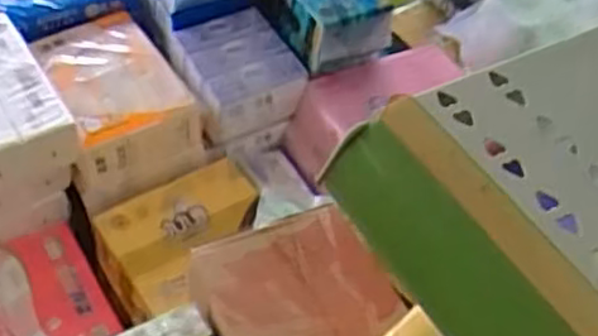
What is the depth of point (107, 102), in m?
1.384
